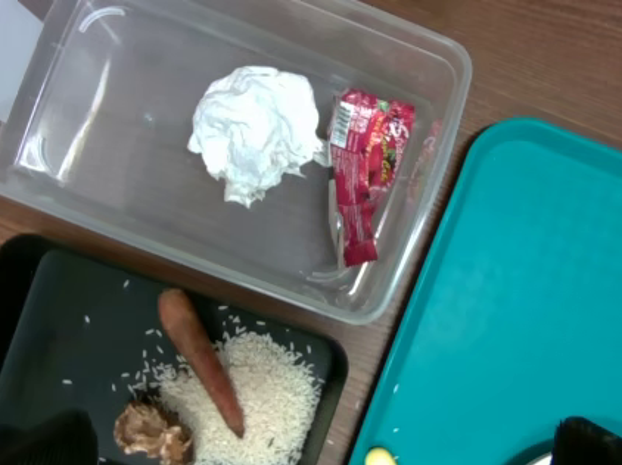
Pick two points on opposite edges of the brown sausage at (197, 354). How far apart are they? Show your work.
Physical size ~ 12.6 cm
Edge pixels: (165, 292), (240, 437)
Apparent size = sqrt((240 - 165)**2 + (437 - 292)**2) = 163 px
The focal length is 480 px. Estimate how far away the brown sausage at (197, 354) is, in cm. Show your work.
Depth = focal length * physical size / apparent size = 480 * 12.6 / 163 = 37.1 cm
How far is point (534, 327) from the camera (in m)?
0.395
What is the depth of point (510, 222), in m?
0.396
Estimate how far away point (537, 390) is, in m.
0.394
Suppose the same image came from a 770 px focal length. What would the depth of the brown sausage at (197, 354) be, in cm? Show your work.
Depth = focal length * physical size / apparent size = 770 * 12.6 / 163 = 59.5 cm
